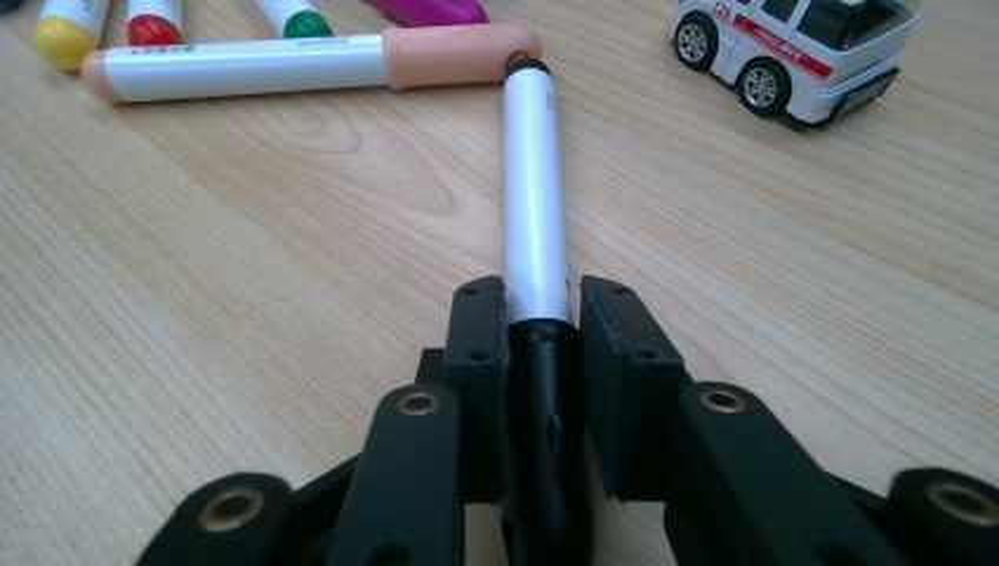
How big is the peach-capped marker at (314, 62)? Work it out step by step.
True span ≈ 13.4 cm
Endpoints: (83, 74), (539, 51)
Span in the image = √((539 - 83)² + (74 - 51)²) = 457 px
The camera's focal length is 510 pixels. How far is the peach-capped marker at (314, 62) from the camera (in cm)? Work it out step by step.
Distance from the camera = focal length × true span / span in the image = 510 × 13.4 / 457 = 15.0 cm
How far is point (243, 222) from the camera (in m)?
0.133
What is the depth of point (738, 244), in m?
0.130
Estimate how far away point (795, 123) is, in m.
0.154
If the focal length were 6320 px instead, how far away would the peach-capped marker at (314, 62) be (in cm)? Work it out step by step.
Distance from the camera = focal length × true span / span in the image = 6320 × 13.4 / 457 = 185.3 cm
